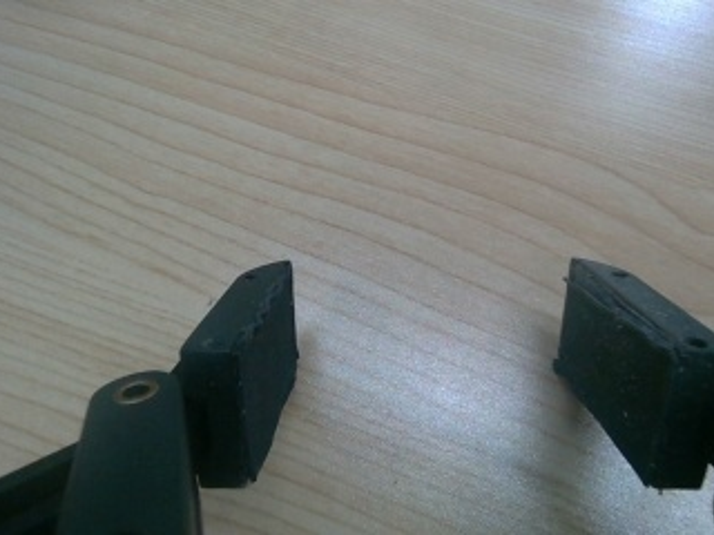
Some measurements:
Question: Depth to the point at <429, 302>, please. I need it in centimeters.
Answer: approx. 11.6 centimeters

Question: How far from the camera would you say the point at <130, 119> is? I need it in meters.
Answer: approx. 0.154 meters

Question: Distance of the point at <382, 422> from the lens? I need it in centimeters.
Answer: approx. 10.3 centimeters

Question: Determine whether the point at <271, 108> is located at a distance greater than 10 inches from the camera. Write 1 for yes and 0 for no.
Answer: 0

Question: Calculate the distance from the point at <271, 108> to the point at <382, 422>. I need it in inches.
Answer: approx. 4.0 inches

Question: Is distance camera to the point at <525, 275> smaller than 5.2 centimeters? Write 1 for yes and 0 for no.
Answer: 0

